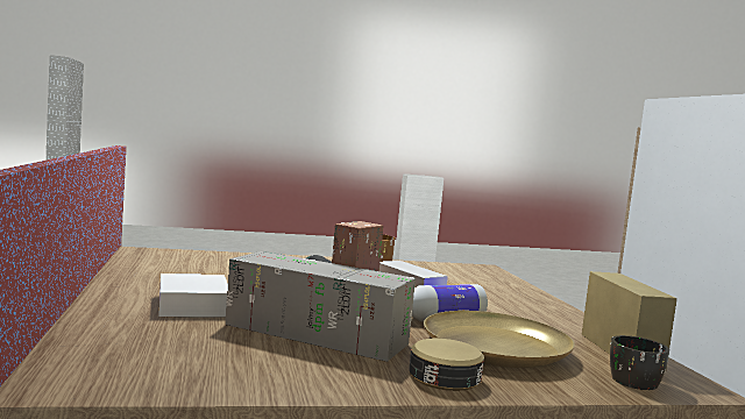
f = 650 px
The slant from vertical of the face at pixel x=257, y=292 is 0 degrees.
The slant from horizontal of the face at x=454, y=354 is 0 degrees.
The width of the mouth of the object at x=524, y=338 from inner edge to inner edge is 20 centimetres.
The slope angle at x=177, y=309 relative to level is 90 degrees.
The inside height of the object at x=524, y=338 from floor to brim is 2 centimetres.
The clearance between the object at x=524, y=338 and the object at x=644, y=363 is 4 centimetres.
